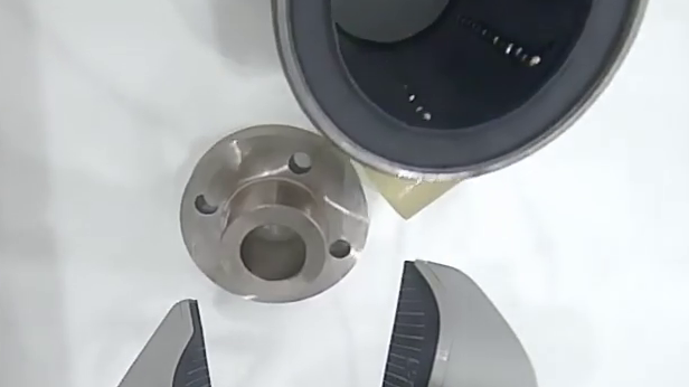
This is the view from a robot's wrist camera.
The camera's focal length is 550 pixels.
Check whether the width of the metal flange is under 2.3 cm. nope
